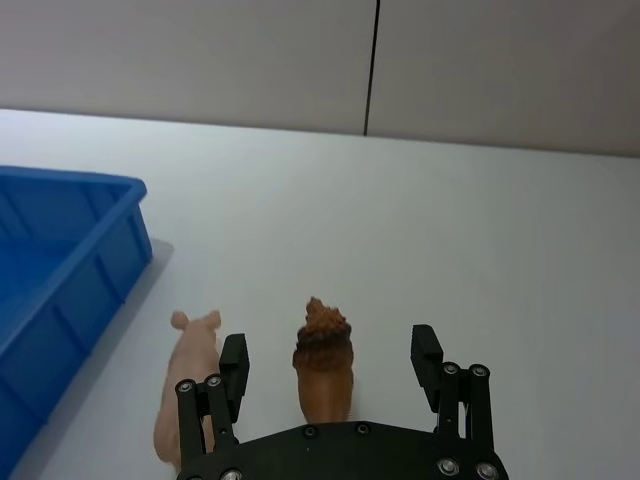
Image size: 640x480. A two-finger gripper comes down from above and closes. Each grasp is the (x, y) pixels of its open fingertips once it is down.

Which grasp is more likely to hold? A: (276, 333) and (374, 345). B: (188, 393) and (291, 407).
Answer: A

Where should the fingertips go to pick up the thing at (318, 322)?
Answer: [[274, 362], [371, 377]]

